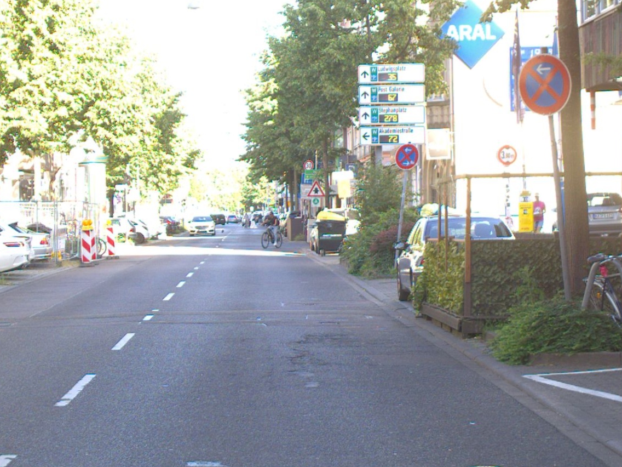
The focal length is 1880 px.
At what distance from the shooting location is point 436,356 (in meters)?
20.2

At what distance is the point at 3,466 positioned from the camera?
11026 millimetres

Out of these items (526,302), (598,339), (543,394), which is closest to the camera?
(543,394)

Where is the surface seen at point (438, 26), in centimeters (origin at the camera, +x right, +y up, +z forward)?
(369, 599, 5466)

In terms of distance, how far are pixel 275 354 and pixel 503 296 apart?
308cm

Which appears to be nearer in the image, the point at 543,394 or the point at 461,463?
the point at 461,463

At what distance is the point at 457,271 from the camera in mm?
24459

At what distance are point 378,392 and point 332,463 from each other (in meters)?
4.72

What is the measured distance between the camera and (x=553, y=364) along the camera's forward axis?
17751mm

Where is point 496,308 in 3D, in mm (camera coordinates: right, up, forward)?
(2147, -858, 21748)

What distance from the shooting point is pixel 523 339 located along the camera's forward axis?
19001 mm

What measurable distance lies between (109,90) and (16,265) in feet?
75.0

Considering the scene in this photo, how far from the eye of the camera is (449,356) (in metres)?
20.2

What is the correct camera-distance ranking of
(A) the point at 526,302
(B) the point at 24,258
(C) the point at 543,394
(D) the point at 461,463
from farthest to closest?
(B) the point at 24,258 > (A) the point at 526,302 > (C) the point at 543,394 > (D) the point at 461,463

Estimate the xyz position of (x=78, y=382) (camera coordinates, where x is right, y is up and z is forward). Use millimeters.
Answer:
(-2062, -1314, 16590)

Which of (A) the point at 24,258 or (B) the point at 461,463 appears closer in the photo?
(B) the point at 461,463

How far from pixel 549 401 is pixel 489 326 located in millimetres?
6445

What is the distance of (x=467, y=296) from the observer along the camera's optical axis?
22948 mm

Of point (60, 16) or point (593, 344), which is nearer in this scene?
point (593, 344)

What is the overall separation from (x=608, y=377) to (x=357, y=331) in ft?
26.3

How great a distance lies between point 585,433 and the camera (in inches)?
512

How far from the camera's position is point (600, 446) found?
12.4 metres

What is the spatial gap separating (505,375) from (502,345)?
3339 millimetres
